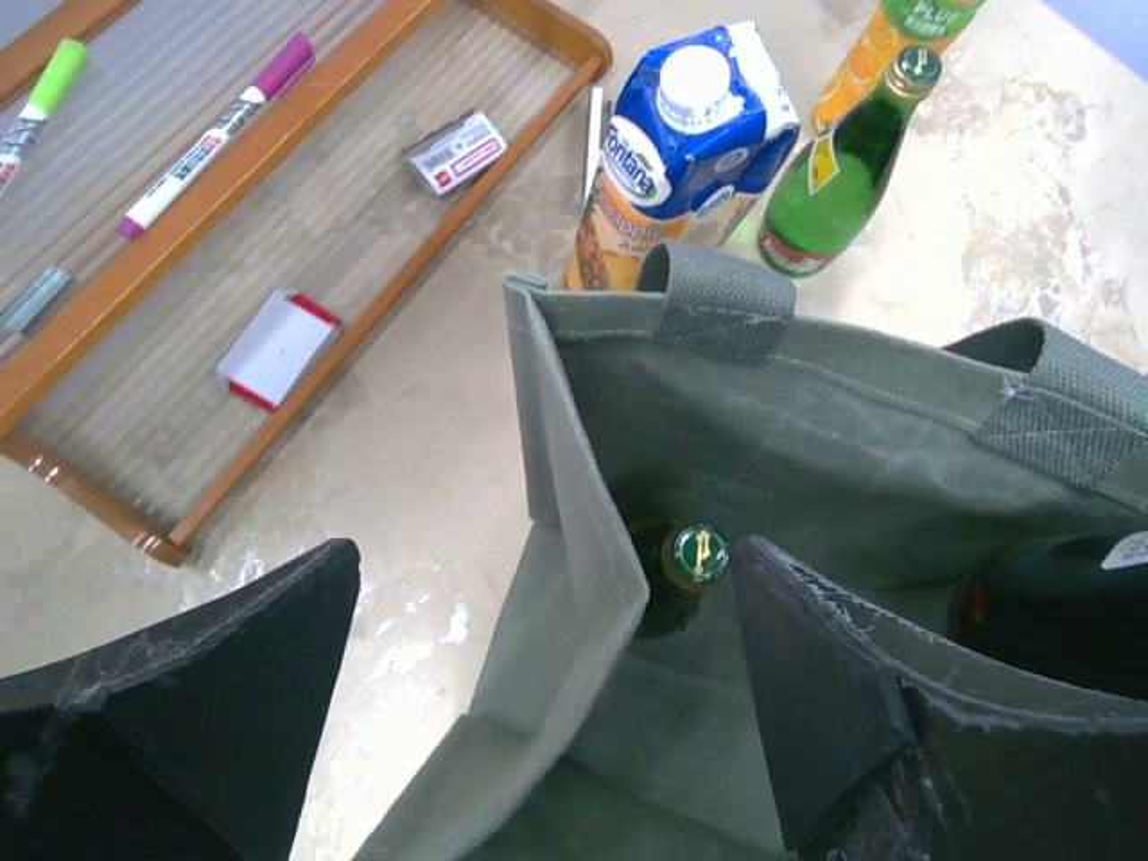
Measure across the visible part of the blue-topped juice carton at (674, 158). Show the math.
Actual span ~ 8.6 cm
Edge pixels: (604, 138), (769, 186)
Span in pixels = sqrt((769 - 604)**2 + (186 - 138)**2) = 172 px
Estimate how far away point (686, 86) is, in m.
0.289
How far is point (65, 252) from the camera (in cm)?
32.7
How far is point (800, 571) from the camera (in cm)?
12.1
